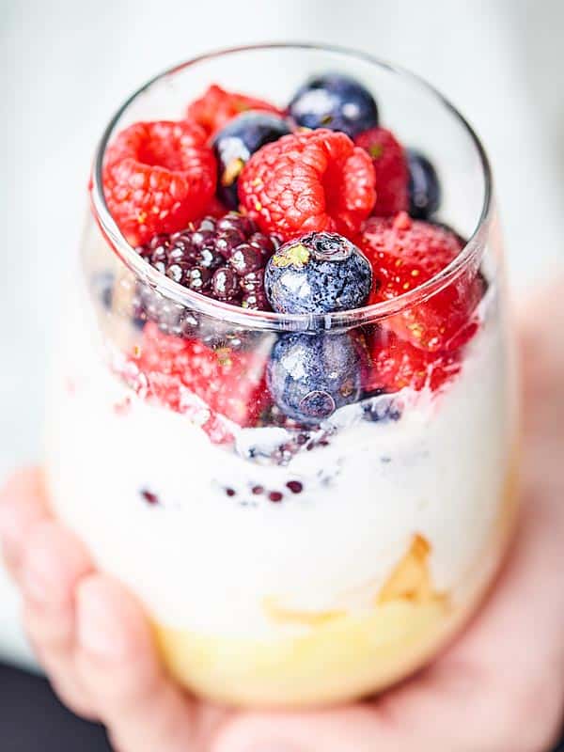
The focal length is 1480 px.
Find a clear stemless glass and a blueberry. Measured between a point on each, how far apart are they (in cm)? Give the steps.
Clear stemless glass: at (263, 481), depth ≈ 25.8 cm
Blueberry: at (318, 275), depth ≈ 24.1 cm
Gap in the image plane ≈ 3.6 cm
Depth gap = 25.8 - 24.1 = 1.7 cm
Straight-line distance = √(gap in the image plane² + depth gap²) = √(3.6² + 1.7²) = 4.0 cm
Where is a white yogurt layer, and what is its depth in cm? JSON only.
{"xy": [299, 531], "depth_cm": 26.7}
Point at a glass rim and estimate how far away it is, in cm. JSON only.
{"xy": [279, 318], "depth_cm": 24.2}
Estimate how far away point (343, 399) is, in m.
0.247
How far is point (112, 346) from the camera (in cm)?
26.7
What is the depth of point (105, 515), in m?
0.289
